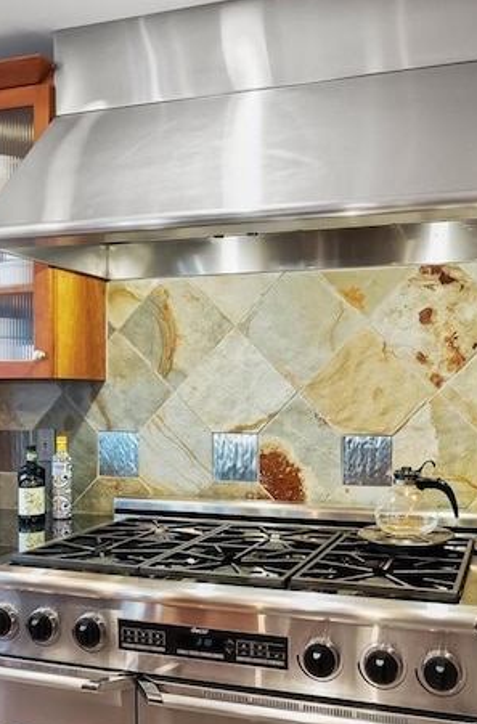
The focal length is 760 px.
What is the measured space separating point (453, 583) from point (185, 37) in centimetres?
162

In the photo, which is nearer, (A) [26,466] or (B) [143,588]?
(B) [143,588]

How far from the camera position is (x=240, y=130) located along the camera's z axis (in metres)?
1.95

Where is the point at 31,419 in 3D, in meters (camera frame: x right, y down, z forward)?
(-0.74, 0.21, 2.77)

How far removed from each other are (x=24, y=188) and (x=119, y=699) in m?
1.32

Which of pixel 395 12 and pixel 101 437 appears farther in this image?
pixel 101 437

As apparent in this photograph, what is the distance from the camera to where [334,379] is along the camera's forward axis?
7.65 ft

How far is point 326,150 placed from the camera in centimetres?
181

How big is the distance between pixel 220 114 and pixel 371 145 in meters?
0.45

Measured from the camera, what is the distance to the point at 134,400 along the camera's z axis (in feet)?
8.54

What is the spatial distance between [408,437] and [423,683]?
35.5 inches

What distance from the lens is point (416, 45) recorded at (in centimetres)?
193

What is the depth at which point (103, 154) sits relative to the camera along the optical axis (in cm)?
207

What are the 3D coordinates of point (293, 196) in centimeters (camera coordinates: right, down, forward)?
(13, -37, 174)

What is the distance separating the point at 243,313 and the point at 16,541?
38.3 inches

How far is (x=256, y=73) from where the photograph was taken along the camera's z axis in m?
2.09

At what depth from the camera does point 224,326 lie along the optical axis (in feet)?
8.14

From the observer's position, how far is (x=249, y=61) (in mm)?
2095

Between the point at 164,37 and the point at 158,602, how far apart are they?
5.04ft

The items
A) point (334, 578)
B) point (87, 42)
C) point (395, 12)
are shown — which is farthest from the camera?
point (87, 42)

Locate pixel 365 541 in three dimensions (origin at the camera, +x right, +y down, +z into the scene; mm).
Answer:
(343, 486, 1991)

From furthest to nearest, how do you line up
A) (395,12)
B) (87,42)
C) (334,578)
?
(87,42)
(395,12)
(334,578)

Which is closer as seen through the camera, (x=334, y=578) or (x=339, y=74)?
(x=334, y=578)
